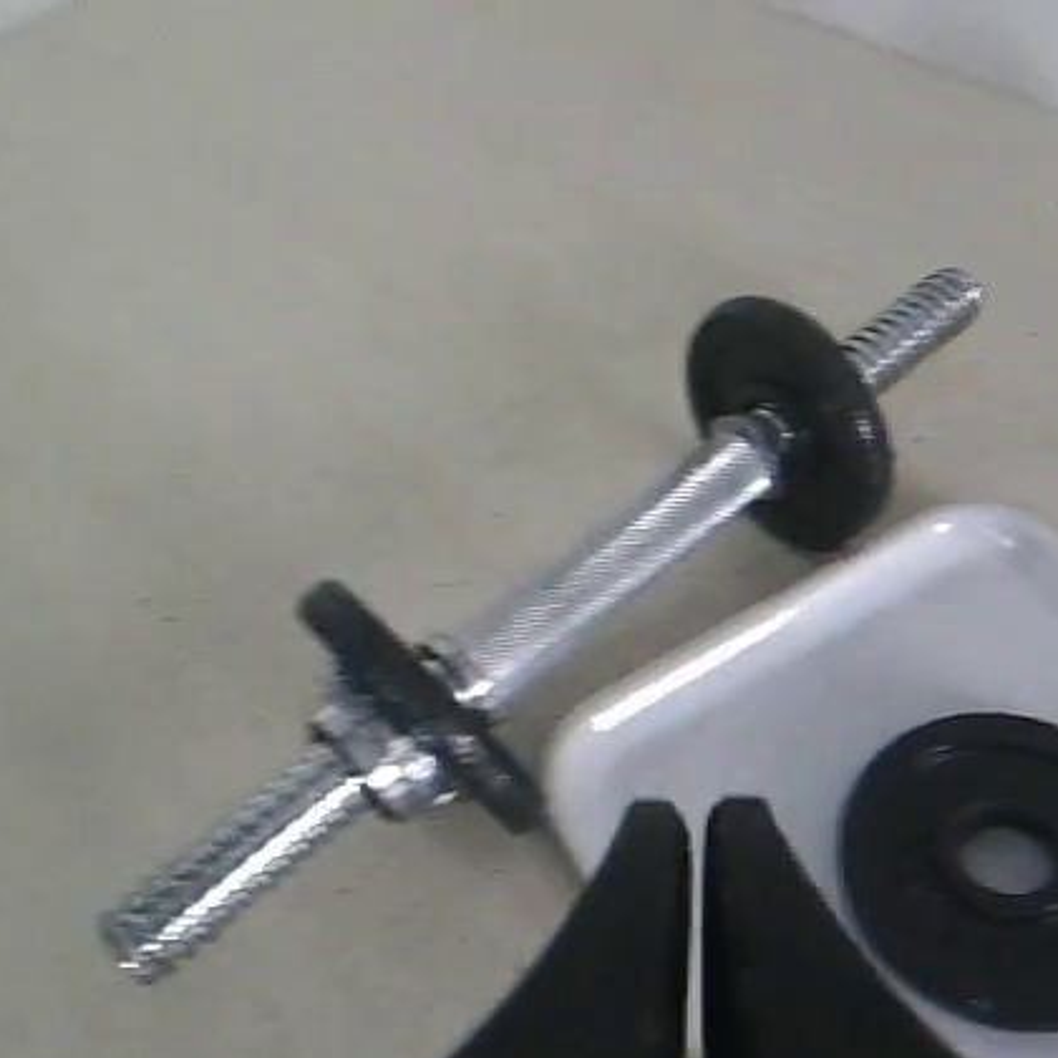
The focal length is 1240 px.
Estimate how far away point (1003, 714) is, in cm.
37.9
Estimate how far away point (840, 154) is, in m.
0.64
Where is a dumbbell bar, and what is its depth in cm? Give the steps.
Position in the image: (797, 454)
Edge pixels: (102, 931), (916, 364)
Apparent size = √((916 - 102)² + (931 - 364)²) = 992 px
Real size ≈ 31.4 cm
Distance = focal length × real size / apparent size = 1240 × 31.4 / 992 = 39.2 cm
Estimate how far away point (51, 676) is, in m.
0.45
